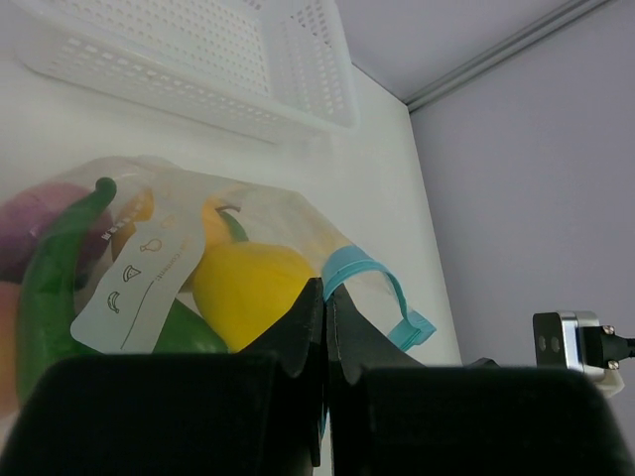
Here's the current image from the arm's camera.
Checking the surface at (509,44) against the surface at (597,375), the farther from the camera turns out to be the surface at (509,44).
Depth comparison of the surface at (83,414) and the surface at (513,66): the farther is the surface at (513,66).
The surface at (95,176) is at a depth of 309 millimeters.
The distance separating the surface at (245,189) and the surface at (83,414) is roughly 399 millimeters.
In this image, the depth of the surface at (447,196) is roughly 799 millimeters.
